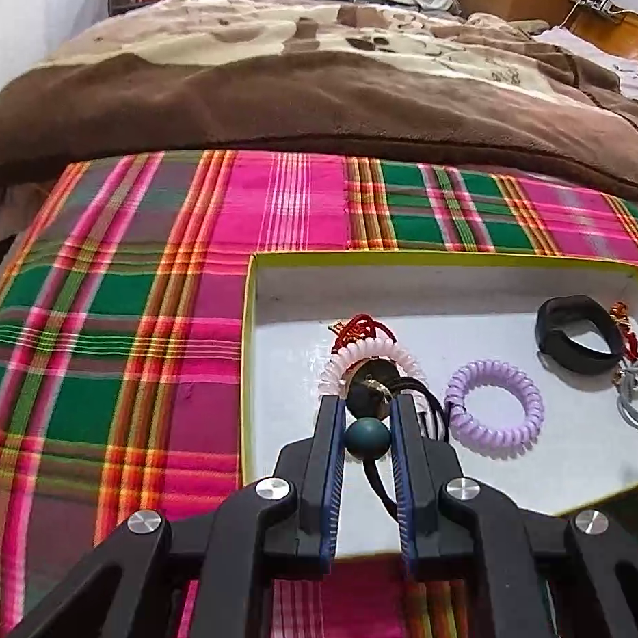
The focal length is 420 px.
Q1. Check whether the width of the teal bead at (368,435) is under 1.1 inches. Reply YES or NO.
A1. YES

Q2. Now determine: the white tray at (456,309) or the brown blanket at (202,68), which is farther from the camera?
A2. It would be the brown blanket.

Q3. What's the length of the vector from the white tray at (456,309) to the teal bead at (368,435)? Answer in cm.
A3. Estimated: 15 centimeters.

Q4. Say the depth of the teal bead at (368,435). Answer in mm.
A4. The depth is 109 millimeters.

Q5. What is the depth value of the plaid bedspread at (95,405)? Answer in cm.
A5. Around 17 centimeters.

